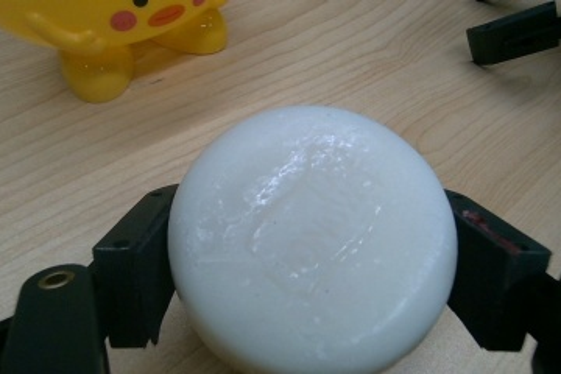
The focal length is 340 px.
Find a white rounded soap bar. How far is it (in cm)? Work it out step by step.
Pixel: (312, 231)
Opposite edges: (169, 239), (455, 239)
Span in pixels = 455 − 169 = 286 px
Physical span ≈ 6.2 cm
Distance from the camera = focal length × physical span ÷ span in pixels = 340 × 6.2 ÷ 286 = 7.4 cm
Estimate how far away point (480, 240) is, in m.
0.073
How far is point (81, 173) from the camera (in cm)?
14.1
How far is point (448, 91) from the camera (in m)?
0.190
